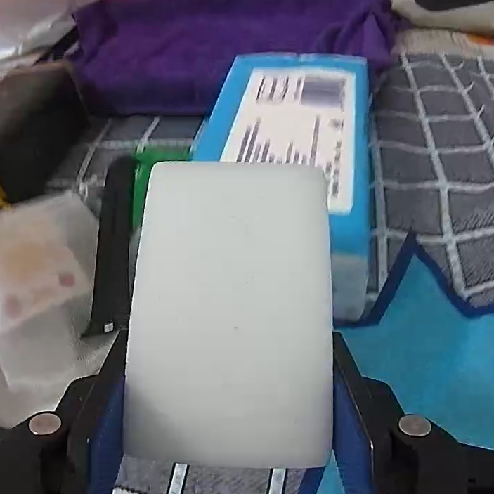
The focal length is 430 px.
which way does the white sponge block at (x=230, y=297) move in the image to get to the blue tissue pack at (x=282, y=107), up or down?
Up.
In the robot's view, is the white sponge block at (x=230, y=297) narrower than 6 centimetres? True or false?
True.
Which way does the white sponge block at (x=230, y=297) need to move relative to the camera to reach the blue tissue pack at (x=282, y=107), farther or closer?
Farther.
